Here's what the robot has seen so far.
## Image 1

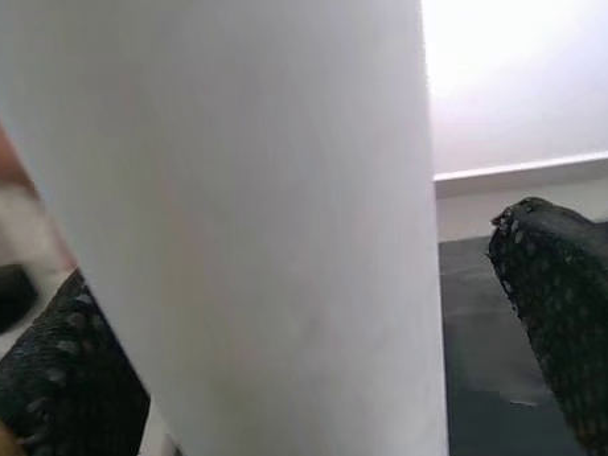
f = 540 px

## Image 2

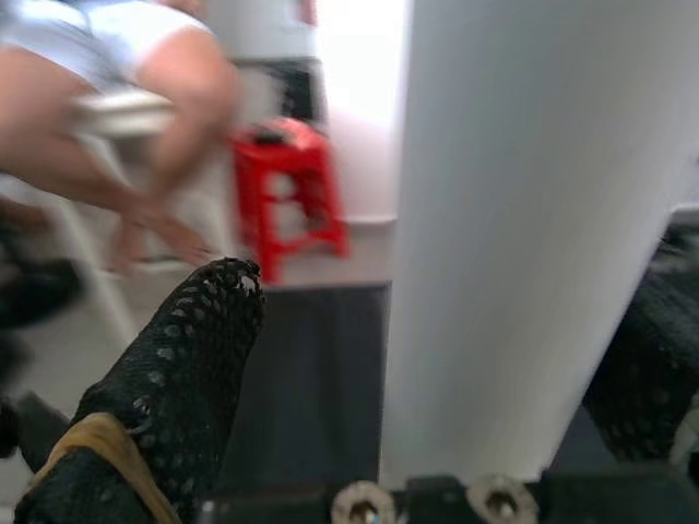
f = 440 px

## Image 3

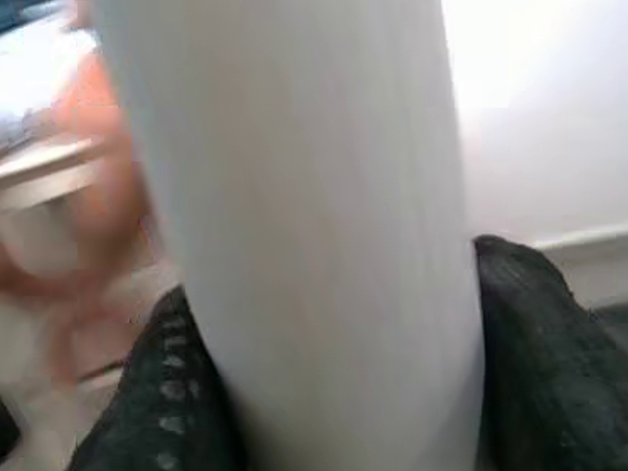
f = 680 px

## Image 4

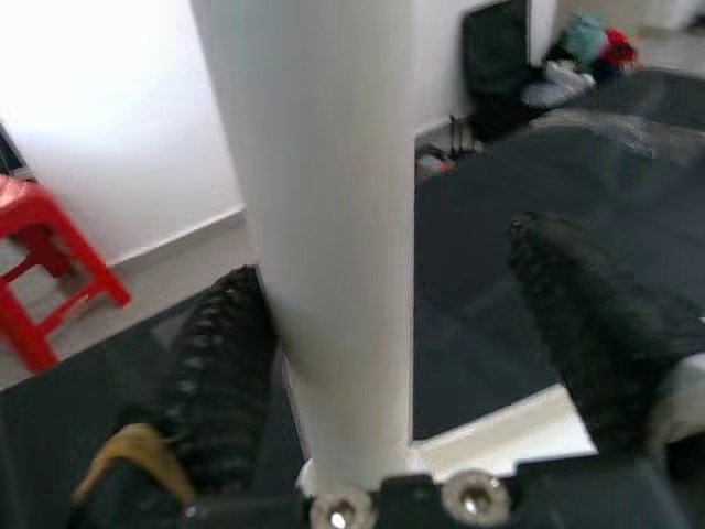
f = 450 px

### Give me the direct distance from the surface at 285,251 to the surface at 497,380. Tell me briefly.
Approximately 24.8 cm.

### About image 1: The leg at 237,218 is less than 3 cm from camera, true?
Nope.

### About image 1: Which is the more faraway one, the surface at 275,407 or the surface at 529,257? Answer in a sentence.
That would be the surface at 529,257.

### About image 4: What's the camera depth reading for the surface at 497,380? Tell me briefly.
29.0 cm or so.

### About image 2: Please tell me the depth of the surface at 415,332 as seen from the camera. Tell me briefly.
Close to 6.7 cm.

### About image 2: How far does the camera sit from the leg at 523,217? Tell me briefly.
Close to 5.8 cm.

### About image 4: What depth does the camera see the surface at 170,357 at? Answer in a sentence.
I'd say 7.8 cm.

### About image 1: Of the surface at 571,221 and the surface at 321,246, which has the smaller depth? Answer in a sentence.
The surface at 321,246 is in front.

